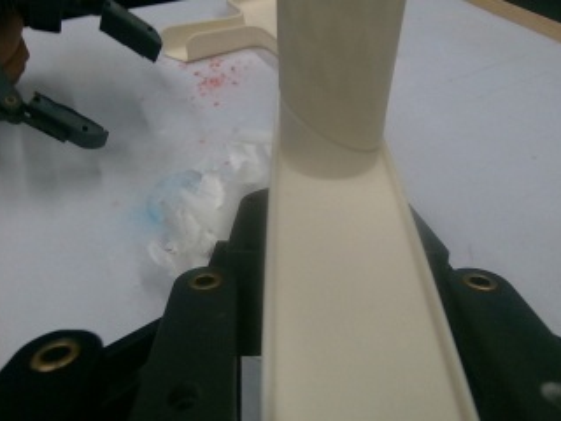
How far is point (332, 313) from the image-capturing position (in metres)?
0.069

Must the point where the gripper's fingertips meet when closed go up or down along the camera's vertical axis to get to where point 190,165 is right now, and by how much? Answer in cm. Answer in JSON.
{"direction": "up", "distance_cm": 3.5}

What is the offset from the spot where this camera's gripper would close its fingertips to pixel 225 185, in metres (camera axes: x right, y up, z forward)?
(-0.045, 0.022, 0.118)

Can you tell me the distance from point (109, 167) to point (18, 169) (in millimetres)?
56

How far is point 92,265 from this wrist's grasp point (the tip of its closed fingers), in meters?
0.135

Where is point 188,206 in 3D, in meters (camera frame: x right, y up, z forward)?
(-0.053, 0.002, 0.220)

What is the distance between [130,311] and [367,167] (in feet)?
0.436

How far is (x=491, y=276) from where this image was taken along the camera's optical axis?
0.074 m

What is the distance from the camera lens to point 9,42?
0.230 m

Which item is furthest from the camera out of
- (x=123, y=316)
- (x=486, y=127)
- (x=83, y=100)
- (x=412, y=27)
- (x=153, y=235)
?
(x=412, y=27)

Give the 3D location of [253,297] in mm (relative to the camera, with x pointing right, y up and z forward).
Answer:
(-5, -18, 77)

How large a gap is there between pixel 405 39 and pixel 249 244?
35.4 centimetres

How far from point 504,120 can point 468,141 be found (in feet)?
0.143

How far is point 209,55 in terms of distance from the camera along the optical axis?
33.6 cm

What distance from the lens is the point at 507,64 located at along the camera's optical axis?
336 mm

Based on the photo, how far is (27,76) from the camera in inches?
12.43

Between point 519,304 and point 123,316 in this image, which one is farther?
point 123,316

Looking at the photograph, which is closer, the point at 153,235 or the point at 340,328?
the point at 340,328

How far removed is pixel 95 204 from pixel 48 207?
26 millimetres

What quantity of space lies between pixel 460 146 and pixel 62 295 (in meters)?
0.251

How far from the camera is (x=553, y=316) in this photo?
172 millimetres

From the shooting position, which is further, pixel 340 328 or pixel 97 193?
pixel 97 193

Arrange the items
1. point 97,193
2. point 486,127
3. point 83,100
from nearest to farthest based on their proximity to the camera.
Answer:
point 97,193
point 486,127
point 83,100

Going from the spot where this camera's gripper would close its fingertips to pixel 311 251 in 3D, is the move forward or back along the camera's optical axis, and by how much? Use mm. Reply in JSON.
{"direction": "back", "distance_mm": 33}

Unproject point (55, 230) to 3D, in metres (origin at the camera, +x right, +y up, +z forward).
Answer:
(-0.122, -0.011, 0.208)

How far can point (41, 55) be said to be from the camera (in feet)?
1.114

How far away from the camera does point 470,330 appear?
0.062 m
